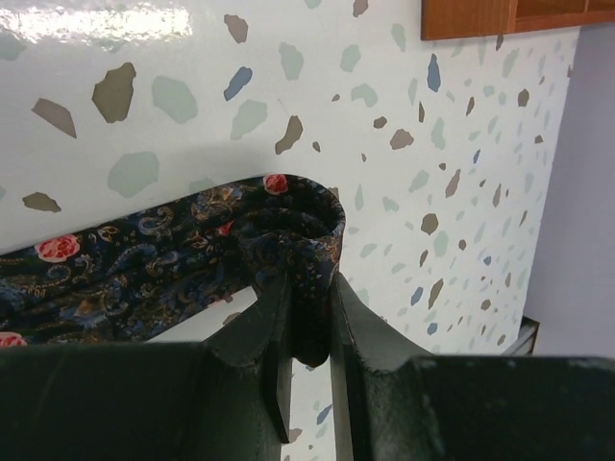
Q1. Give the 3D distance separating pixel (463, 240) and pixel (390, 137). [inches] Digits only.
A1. 5.3

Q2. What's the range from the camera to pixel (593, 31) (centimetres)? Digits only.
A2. 34.5

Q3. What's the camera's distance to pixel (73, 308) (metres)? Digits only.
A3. 0.129

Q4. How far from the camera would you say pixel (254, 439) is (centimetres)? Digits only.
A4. 6.2

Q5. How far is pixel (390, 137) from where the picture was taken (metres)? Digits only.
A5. 0.218

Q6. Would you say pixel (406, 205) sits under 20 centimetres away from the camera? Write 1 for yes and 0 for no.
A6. 0

